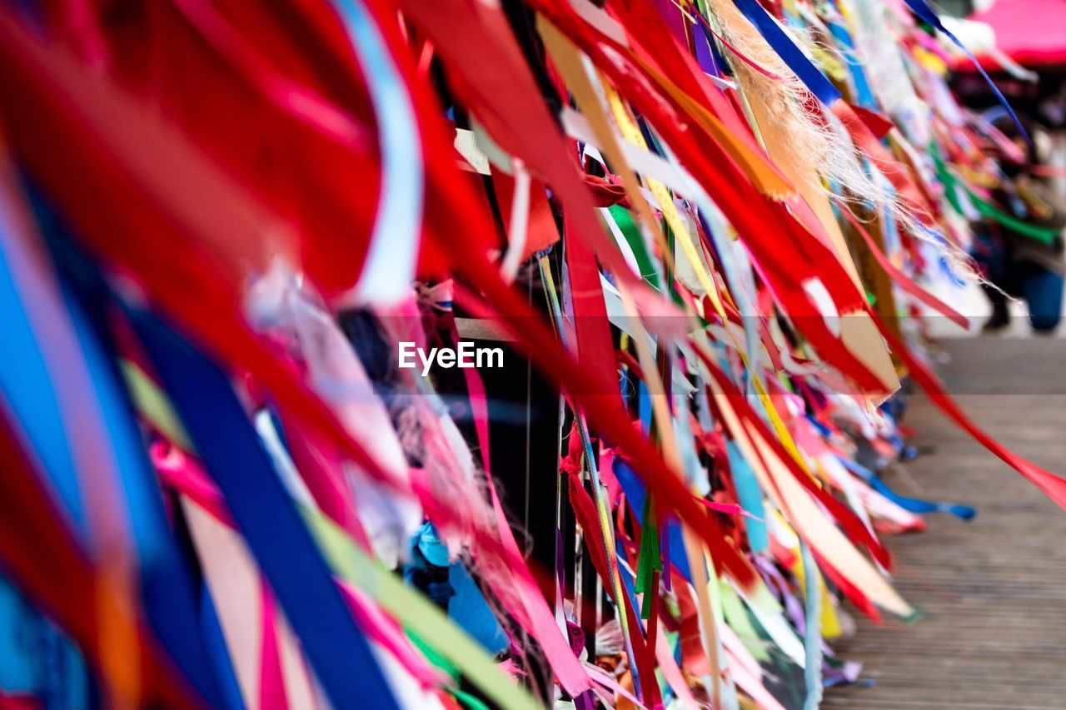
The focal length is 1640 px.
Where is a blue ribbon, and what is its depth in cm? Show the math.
Location: (904, 499)
Edges: (837, 458), (971, 519)
Size in the image = sqrt((971 - 837)**2 + (519 - 458)**2) = 147 px
Actual size ~ 17.8 cm
Depth = focal length * actual size / size in the image = 1640 * 17.8 / 147 = 198.6 cm
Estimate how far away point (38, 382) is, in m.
0.916
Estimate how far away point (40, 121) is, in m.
0.917
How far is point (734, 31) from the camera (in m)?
1.295
